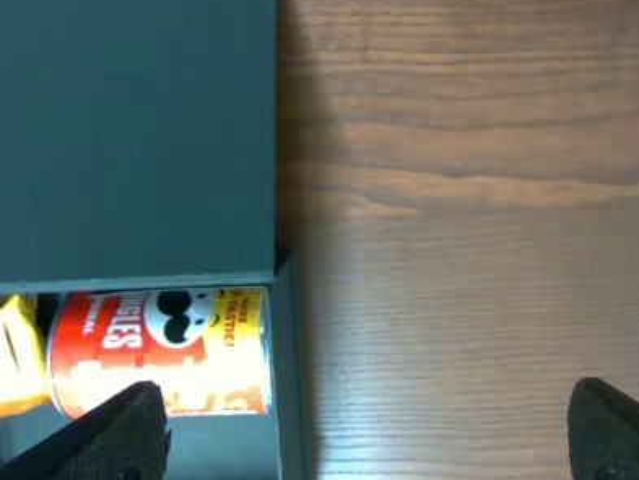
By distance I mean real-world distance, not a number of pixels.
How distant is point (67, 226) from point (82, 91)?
2.68 inches

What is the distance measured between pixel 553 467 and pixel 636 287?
122 mm

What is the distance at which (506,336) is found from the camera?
0.306m

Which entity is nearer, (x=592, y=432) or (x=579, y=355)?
(x=592, y=432)

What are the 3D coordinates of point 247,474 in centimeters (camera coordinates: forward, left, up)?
(32.3, 4.2, -14.0)

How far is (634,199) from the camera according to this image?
0.948 feet

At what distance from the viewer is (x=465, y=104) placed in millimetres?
286

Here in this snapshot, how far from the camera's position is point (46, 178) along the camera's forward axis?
0.242m

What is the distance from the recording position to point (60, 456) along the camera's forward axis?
0.072 m

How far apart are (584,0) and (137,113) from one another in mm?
241

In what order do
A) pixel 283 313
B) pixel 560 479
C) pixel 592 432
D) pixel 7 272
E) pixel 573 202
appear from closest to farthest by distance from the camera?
pixel 592 432 < pixel 7 272 < pixel 283 313 < pixel 573 202 < pixel 560 479

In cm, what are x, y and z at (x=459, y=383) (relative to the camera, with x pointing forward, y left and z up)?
(31.2, -8.4, -8.5)

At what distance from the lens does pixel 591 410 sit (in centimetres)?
8.1

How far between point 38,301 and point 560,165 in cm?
30.6

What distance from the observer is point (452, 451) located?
0.319 meters

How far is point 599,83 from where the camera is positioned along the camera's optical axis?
0.280m

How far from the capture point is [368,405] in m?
0.317

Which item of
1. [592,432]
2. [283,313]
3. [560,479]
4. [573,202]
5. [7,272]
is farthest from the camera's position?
[560,479]

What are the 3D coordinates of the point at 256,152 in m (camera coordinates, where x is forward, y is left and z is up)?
(0.238, 0.028, 0.039)

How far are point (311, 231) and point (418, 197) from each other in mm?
64

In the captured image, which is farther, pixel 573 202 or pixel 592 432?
pixel 573 202

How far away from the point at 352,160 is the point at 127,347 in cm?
14.8

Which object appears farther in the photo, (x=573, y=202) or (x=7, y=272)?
(x=573, y=202)
